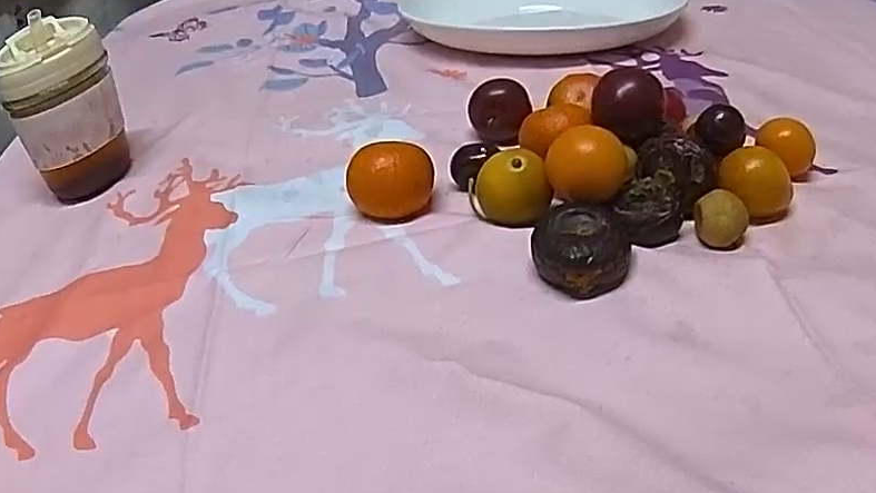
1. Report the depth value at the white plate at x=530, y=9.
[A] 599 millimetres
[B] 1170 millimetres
A
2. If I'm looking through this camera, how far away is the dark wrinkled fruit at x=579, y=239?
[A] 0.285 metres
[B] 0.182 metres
A
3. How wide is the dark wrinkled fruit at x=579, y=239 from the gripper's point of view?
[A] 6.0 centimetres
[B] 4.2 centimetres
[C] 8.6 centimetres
B
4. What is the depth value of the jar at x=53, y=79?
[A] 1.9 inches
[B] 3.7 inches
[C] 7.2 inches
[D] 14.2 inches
D
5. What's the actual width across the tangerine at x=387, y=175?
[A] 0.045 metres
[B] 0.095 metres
A
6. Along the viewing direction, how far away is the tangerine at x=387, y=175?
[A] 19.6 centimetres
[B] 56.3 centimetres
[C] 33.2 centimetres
C
